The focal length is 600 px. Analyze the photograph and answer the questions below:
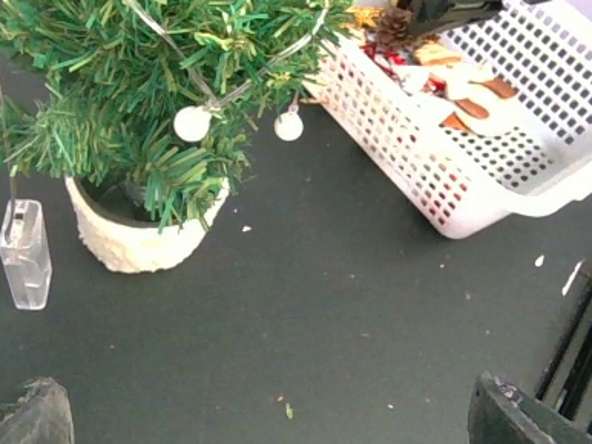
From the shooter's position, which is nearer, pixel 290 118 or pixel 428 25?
pixel 290 118

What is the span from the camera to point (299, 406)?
0.393m

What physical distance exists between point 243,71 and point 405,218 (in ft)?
0.970

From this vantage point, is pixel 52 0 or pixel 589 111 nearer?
pixel 52 0

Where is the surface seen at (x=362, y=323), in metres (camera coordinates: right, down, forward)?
(0.048, 0.073, 0.440)

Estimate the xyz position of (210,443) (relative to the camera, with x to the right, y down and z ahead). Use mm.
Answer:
(-52, 134, 365)

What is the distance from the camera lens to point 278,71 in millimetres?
245

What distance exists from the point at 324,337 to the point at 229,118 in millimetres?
212

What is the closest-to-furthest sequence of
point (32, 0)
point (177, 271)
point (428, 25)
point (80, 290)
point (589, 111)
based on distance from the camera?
1. point (32, 0)
2. point (80, 290)
3. point (177, 271)
4. point (428, 25)
5. point (589, 111)

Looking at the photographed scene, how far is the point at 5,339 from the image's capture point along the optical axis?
36.4 centimetres

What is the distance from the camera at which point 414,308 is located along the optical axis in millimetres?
461

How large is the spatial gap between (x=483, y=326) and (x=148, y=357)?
25.2 cm

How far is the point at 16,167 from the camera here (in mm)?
277

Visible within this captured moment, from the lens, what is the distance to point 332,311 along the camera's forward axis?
0.439 metres

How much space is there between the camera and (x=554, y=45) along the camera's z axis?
584mm

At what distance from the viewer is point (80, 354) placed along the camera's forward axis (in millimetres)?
372

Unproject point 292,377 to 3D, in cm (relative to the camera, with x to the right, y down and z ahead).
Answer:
(-0.3, 10.3, 40.2)

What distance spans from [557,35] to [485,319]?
29.4 centimetres

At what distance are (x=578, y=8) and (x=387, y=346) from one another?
573mm

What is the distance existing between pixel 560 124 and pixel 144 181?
1.508 ft

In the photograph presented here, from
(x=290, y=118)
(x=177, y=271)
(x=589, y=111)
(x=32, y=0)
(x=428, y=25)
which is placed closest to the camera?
(x=32, y=0)

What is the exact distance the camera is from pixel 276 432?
380mm

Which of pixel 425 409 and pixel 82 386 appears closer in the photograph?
pixel 82 386
